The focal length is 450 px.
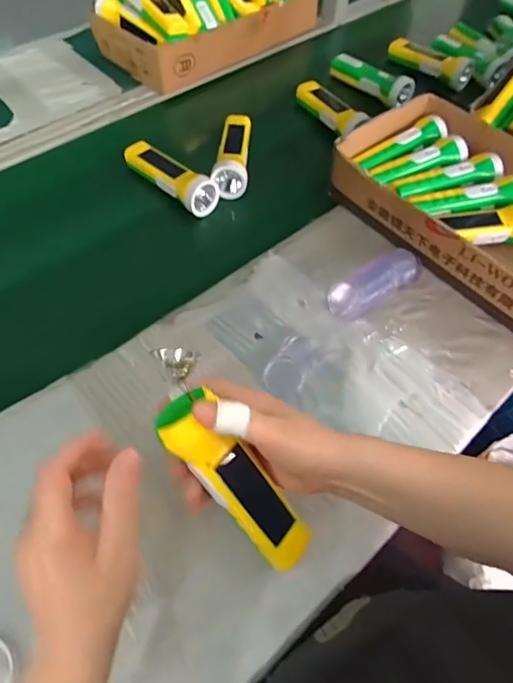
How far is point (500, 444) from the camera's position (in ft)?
2.583

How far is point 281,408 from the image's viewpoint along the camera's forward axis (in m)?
0.345

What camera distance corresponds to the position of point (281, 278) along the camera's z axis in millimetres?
583

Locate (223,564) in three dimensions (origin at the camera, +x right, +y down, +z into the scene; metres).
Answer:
(-0.029, 0.196, 0.393)

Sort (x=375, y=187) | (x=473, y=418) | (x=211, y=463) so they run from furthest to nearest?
(x=375, y=187)
(x=473, y=418)
(x=211, y=463)

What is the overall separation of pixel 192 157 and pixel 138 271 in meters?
0.342

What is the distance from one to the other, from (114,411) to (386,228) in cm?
42.2

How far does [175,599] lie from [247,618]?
62mm

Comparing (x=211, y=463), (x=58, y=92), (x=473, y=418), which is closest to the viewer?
(x=211, y=463)

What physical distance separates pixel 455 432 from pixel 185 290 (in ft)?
1.420

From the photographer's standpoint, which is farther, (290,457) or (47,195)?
(47,195)

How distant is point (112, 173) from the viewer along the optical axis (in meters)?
0.704

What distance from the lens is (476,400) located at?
0.503m

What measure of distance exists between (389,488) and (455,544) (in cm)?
7.8

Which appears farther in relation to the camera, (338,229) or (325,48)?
(325,48)

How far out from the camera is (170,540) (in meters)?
0.395

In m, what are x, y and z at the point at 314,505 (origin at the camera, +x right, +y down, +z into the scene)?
(0.054, 0.152, 0.413)

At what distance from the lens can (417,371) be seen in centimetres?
51.8

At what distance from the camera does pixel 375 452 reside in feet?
1.129

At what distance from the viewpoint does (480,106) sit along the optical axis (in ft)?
2.190

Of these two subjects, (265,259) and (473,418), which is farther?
(265,259)

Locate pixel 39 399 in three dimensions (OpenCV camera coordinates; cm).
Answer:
(-23.3, 6.2, 48.0)

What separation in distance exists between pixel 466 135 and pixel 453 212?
6.25 inches
